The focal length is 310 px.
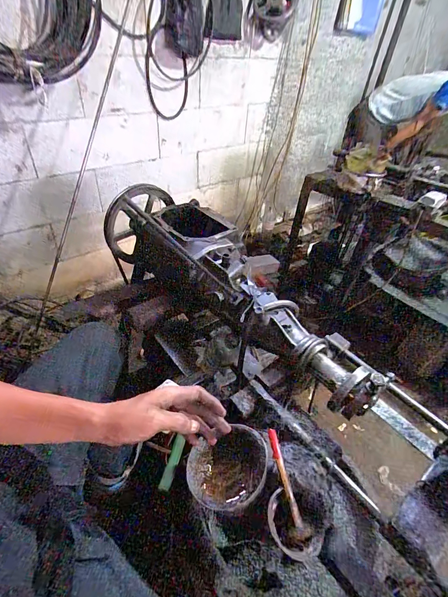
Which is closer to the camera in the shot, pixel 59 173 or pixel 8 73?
pixel 8 73

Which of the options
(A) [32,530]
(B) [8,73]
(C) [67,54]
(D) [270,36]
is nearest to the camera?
(A) [32,530]

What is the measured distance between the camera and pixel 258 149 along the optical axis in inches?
76.20

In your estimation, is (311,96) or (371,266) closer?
(371,266)

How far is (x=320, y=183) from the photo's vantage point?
1.47m

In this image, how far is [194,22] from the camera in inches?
58.51

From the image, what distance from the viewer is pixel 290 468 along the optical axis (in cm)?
43.9

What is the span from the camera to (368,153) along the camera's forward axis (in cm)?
132.4

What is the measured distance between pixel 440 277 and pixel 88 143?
5.669ft

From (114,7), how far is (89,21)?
0.29 meters

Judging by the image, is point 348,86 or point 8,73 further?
point 348,86

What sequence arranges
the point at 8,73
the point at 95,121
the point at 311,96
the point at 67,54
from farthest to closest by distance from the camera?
the point at 311,96, the point at 95,121, the point at 67,54, the point at 8,73

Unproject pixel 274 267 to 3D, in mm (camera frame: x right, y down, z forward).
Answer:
(158, -88, 996)

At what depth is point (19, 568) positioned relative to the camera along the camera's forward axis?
1.001 feet

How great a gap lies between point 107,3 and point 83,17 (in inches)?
12.10

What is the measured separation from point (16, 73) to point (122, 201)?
71.7 cm

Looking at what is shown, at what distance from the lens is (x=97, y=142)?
4.679 feet

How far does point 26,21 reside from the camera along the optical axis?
1129 mm

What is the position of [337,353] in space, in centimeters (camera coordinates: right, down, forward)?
(23.0, 11.9, 63.2)

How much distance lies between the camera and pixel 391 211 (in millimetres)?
1355

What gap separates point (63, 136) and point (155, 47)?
22.13 inches

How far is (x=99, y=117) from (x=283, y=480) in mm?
1545

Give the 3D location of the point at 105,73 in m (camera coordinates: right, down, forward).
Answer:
(-0.499, -0.923, 1.316)
